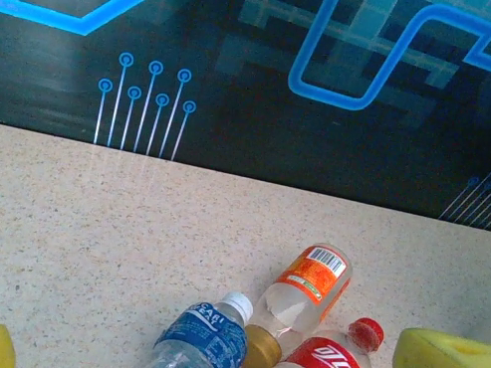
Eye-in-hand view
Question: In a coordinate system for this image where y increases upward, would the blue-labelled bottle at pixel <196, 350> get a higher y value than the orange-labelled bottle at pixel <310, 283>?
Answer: no

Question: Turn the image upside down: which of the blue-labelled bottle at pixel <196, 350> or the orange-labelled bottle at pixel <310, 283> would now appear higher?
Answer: the blue-labelled bottle

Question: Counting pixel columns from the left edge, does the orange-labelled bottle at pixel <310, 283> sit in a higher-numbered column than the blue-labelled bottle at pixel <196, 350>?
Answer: yes

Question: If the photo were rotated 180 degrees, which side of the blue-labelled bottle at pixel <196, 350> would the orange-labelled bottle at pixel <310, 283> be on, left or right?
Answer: left

